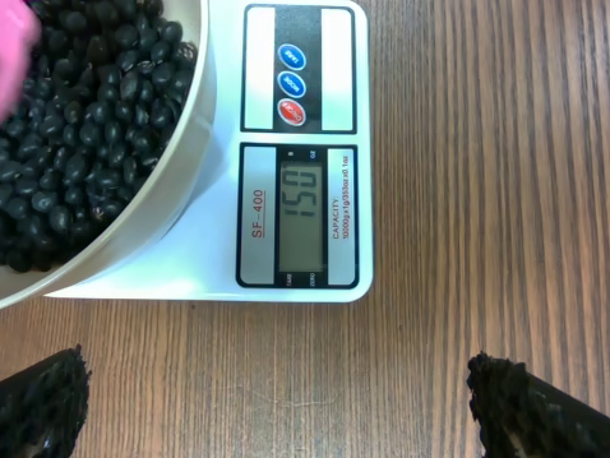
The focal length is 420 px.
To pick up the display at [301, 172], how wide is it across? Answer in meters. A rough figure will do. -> 0.02 m
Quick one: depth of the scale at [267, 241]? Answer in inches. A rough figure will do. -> 7 in
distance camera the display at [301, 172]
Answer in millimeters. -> 195 mm
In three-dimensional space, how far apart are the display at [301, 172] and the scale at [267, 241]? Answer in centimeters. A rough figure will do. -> 4 cm
